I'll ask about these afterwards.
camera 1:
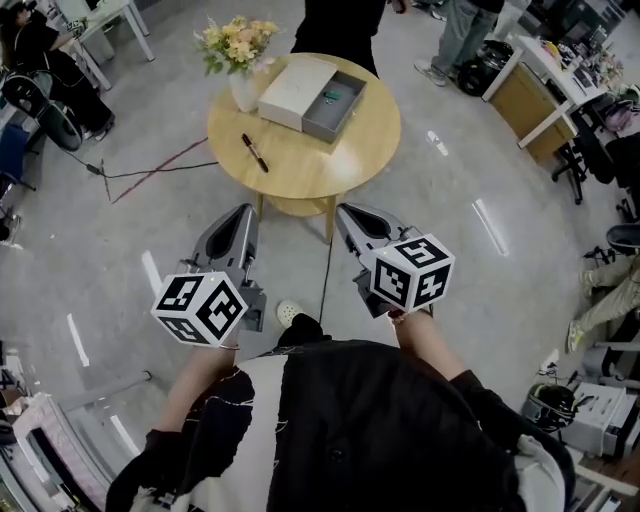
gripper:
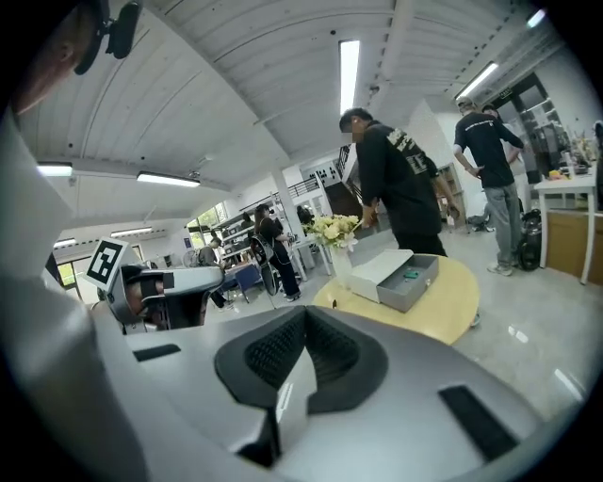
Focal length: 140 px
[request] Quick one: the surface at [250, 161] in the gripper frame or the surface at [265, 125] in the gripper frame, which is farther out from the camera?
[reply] surface at [250, 161] in the gripper frame
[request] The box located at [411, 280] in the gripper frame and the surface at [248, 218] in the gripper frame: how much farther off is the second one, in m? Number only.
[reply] 2.70
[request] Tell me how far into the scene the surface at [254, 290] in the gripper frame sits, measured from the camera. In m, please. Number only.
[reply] 3.11
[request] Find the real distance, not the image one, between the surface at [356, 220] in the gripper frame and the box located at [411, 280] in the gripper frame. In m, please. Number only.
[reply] 0.30
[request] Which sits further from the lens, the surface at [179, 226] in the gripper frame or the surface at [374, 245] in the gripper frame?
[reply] surface at [179, 226] in the gripper frame
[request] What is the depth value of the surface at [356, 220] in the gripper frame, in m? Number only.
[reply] 0.54
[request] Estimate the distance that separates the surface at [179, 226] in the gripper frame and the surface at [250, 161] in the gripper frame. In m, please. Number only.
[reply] 3.93
